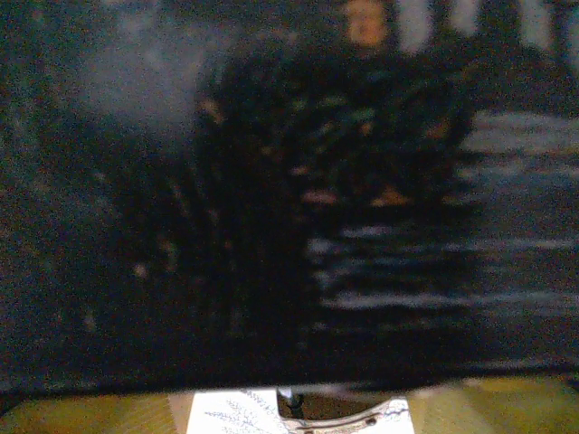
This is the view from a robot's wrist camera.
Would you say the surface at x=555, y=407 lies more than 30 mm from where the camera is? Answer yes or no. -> Yes.
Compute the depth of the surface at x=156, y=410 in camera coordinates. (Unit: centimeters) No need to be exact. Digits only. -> 6
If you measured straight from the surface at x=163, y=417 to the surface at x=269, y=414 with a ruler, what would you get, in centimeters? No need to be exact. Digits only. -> 6
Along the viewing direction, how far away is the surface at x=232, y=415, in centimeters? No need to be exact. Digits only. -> 11
